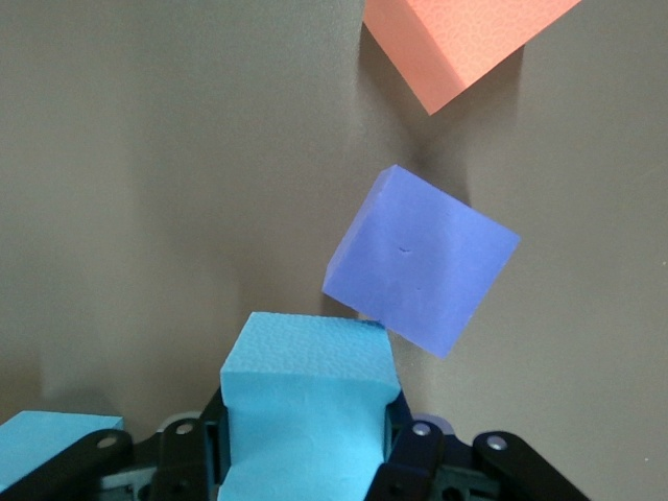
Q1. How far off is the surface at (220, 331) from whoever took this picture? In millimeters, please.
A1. roughly 233 millimetres

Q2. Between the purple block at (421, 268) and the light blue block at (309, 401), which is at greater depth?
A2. the purple block

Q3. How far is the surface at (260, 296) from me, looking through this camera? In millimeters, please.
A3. roughly 230 millimetres

